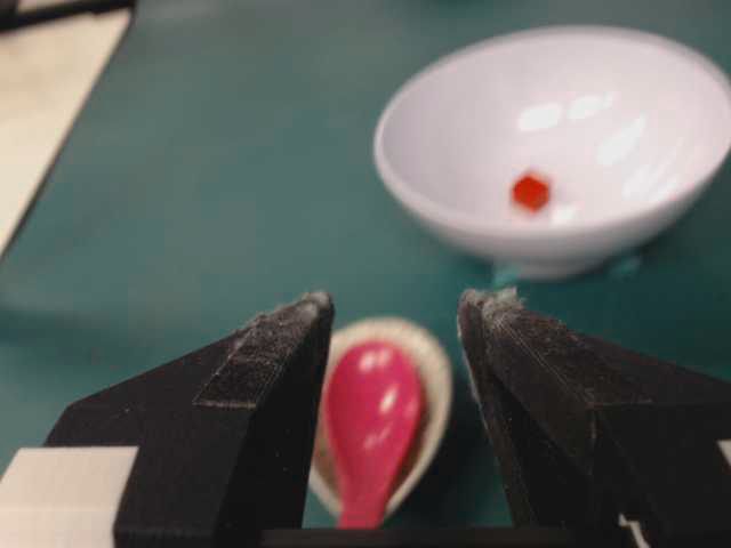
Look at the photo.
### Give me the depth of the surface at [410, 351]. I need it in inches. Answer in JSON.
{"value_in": 12.1}

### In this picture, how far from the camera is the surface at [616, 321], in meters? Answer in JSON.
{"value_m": 0.317}

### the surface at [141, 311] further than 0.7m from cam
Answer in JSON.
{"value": false}

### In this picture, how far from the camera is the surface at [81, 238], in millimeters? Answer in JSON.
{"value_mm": 439}

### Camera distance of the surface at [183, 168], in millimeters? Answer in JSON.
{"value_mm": 471}

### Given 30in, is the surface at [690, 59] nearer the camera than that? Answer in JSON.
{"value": true}

